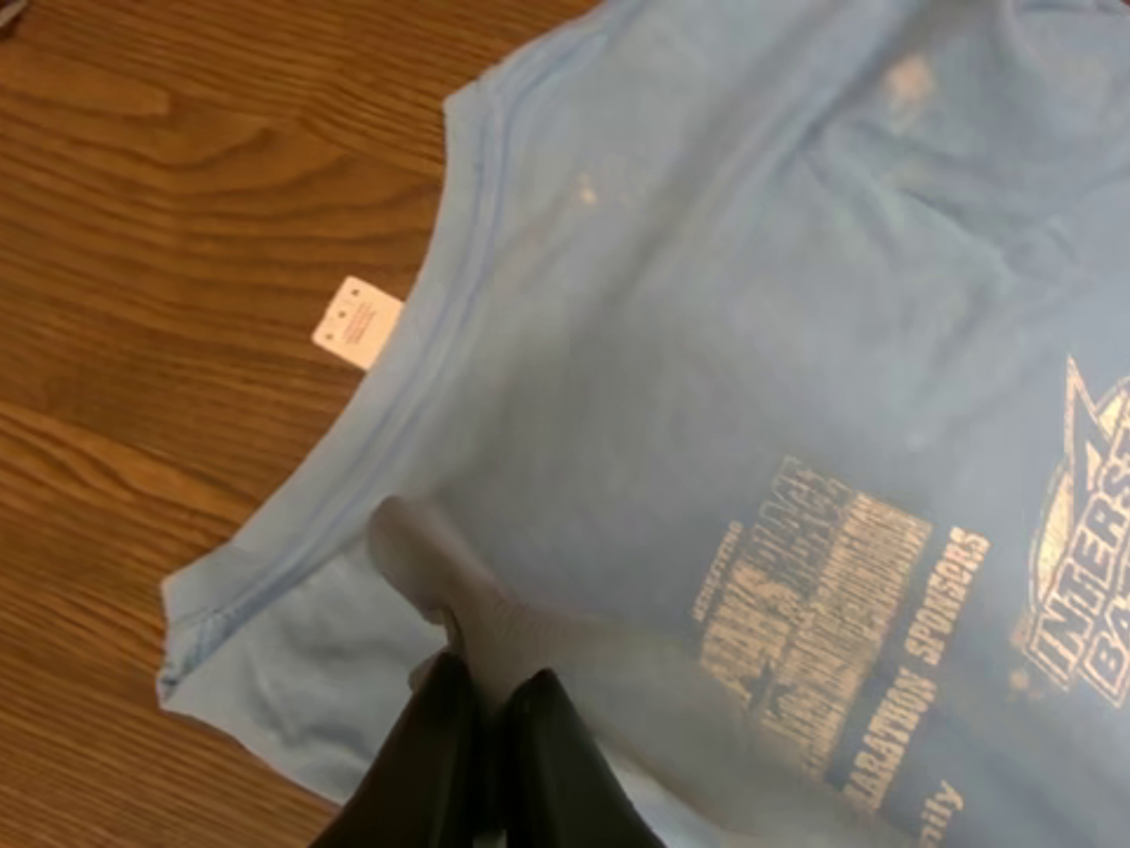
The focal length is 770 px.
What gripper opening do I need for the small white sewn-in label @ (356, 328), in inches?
0.9
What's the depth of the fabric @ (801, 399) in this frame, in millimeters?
250
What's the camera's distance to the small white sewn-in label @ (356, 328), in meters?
0.261
